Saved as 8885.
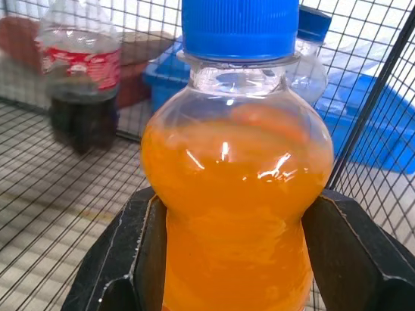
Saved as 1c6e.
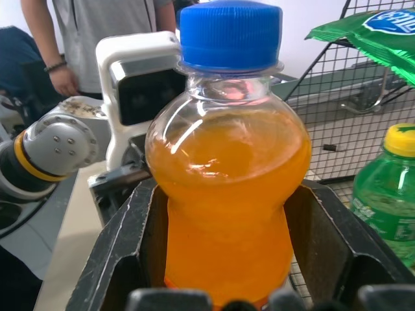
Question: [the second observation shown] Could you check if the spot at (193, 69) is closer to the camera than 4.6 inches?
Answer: yes

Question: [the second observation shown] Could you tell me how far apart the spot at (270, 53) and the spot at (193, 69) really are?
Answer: Around 0.8 inches, point to point.

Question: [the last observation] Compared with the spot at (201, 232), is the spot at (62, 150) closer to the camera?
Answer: no

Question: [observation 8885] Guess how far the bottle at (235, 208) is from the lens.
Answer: That's 2.9 inches.

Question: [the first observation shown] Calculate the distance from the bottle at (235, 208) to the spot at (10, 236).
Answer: roughly 7.7 inches

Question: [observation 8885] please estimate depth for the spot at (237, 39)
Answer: Roughly 2.7 inches from the viewpoint.

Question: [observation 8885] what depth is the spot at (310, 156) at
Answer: I'd estimate 3.0 inches.

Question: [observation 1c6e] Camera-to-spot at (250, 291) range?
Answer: About 3.8 inches.

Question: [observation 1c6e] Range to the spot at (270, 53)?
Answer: Its depth is about 2.6 inches.

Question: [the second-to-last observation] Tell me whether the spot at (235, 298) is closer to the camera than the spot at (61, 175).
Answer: yes

